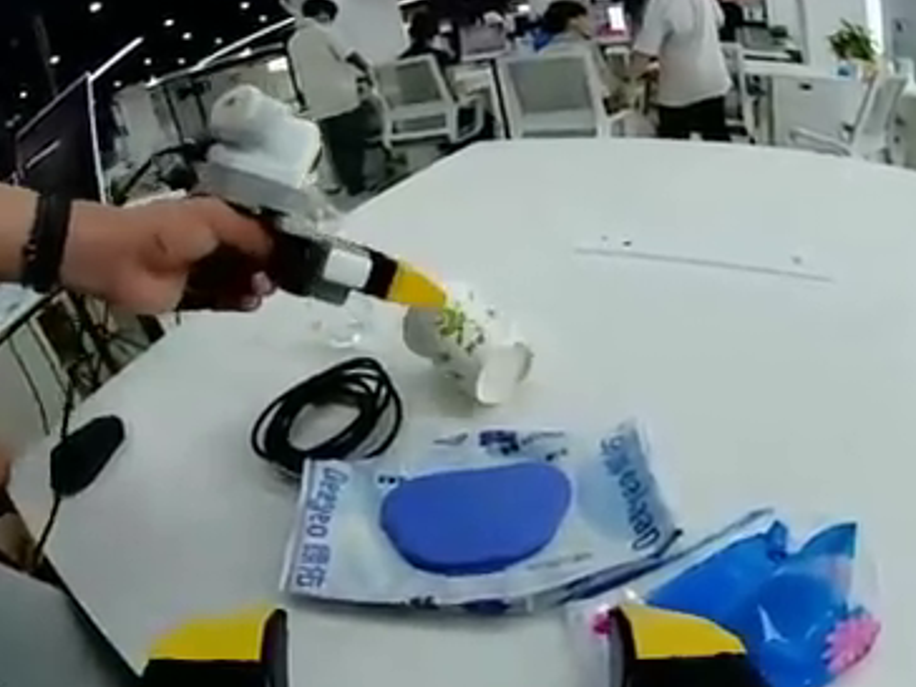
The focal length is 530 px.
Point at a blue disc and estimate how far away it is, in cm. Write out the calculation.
Position in the image: (464, 522)
Edges: (387, 533), (567, 509)
Apparent size = sqrt((567 - 387)**2 + (533 - 509)**2) = 182 px
Real size ~ 10.1 cm
Distance from the camera = focal length * real size / apparent size = 530 * 10.1 / 182 = 29.4 cm
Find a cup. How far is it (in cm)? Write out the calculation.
Position in the image: (464, 335)
Edges: (433, 310), (515, 388)
Apparent size = sqrt((515 - 433)**2 + (388 - 310)**2) = 113 px
Real size ~ 8.3 cm
Distance from the camera = focal length * real size / apparent size = 530 * 8.3 / 113 = 38.9 cm
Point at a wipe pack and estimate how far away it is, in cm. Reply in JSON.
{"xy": [615, 524], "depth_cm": 26.3}
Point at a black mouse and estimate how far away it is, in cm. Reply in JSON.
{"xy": [94, 441], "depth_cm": 43.7}
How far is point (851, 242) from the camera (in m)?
0.469
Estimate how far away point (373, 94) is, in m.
2.869
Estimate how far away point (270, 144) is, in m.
0.281
